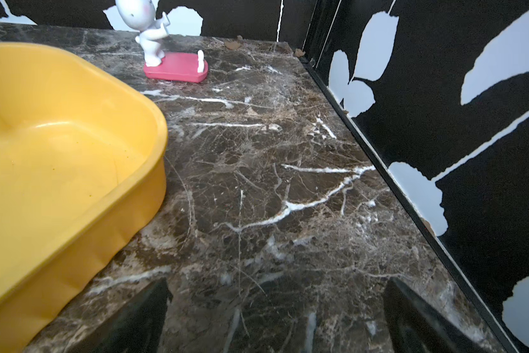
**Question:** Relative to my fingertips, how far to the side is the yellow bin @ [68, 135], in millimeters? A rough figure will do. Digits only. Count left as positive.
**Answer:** +186

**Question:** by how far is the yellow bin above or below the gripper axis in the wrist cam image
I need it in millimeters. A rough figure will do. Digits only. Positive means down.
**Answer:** -24

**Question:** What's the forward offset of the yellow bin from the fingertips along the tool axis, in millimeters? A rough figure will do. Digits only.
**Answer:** 121

